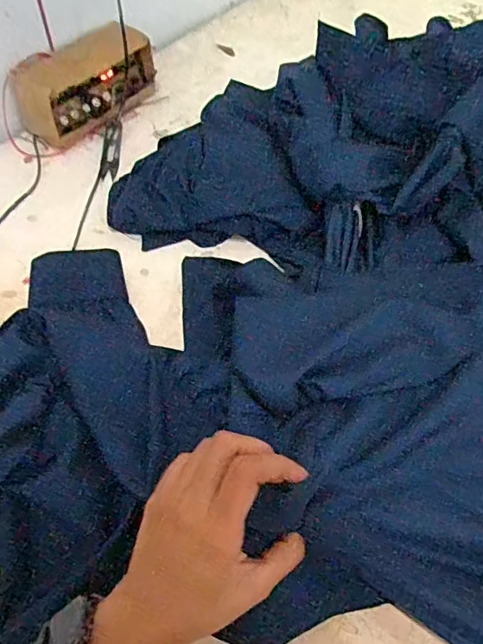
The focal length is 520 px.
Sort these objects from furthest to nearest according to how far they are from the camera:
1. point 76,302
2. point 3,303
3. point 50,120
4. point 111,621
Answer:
point 50,120 → point 3,303 → point 76,302 → point 111,621

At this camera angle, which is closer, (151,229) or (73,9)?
(151,229)

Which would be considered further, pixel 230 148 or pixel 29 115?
pixel 29 115

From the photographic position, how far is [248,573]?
30.0 centimetres

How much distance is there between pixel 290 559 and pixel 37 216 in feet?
1.560

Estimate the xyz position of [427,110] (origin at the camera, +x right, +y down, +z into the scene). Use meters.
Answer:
(0.206, -0.234, 0.580)

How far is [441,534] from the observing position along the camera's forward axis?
13.95 inches

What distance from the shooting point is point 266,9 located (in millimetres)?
910

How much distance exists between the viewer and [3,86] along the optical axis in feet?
2.116

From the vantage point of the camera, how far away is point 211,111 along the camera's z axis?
2.089ft

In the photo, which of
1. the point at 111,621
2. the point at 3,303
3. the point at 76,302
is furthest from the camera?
the point at 3,303

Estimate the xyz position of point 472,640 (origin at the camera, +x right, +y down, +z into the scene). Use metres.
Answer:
(0.151, 0.208, 0.327)

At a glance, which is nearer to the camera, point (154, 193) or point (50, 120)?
point (154, 193)

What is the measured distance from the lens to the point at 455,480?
36.6cm

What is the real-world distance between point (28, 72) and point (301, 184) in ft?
1.206

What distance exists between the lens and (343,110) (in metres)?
0.575

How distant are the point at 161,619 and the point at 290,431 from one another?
15.7 centimetres

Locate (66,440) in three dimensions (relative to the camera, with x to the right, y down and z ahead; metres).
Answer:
(-0.132, 0.089, 0.389)

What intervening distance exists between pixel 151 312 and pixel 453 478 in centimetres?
32.4

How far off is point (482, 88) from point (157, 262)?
0.411 metres

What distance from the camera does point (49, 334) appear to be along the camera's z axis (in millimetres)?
447

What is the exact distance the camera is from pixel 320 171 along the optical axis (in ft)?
1.836

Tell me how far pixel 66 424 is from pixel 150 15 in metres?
0.678
